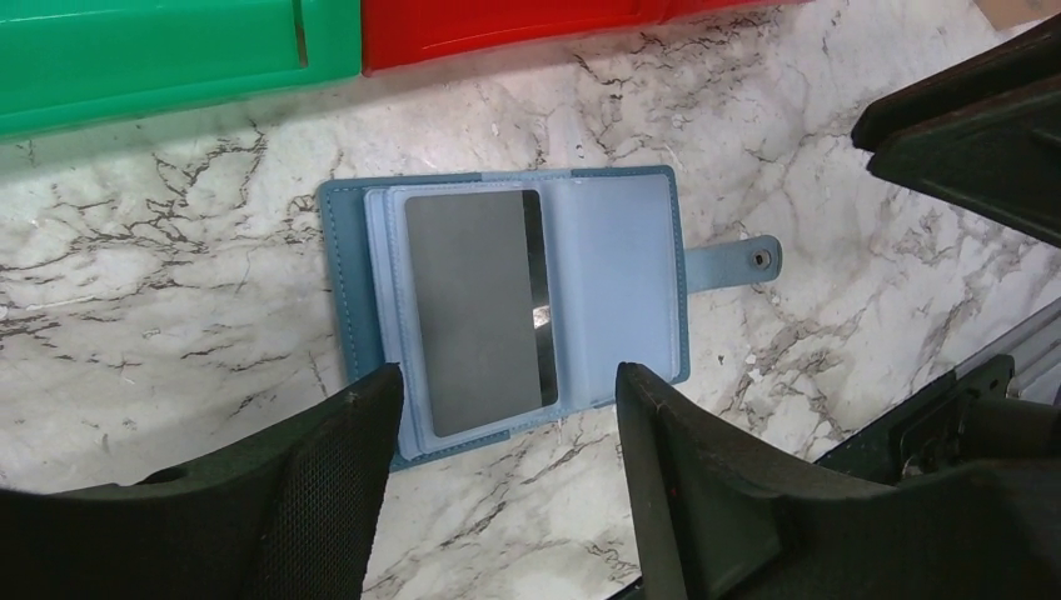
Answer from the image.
Does the dark grey card surpass 0.08 metres in width? no
What's the span of the dark grey card along its longest direction? about 0.085 metres
Could you check which is nearer to the camera, the blue card holder or the dark grey card? the dark grey card
Tell me how far it is between the blue card holder near (624, 271) and the dark grey card near (469, 249). about 0.075 metres
